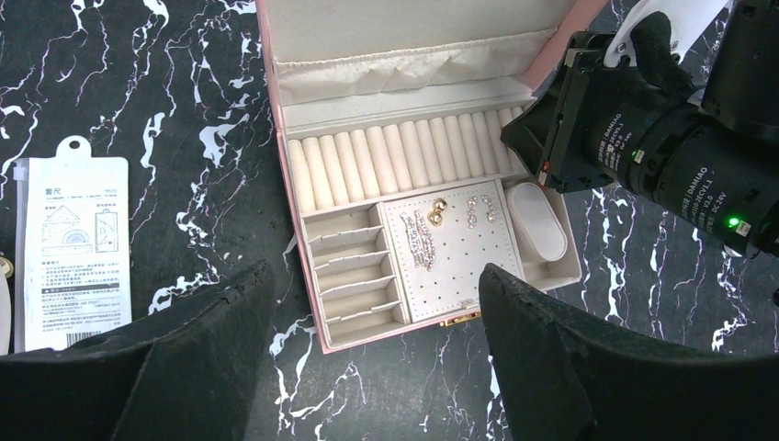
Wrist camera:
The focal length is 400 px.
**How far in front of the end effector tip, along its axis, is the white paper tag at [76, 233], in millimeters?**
About 120 mm

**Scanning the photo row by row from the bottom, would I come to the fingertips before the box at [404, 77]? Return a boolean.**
True

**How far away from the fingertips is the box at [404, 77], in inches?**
About 7.8 in

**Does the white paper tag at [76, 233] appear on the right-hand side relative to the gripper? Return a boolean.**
False

